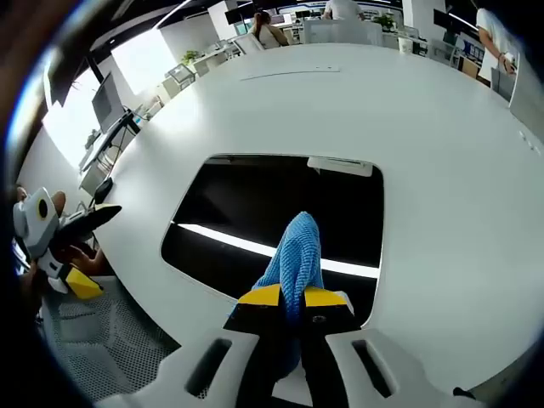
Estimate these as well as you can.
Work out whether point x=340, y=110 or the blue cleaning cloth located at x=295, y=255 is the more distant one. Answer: point x=340, y=110
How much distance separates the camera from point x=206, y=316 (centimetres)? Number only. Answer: 13.2
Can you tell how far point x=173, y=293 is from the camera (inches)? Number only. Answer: 5.9
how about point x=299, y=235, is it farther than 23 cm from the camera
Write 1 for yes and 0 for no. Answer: 0
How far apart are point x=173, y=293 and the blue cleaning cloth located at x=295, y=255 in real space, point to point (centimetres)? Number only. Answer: 14.7
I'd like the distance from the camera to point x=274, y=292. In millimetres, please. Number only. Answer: 88
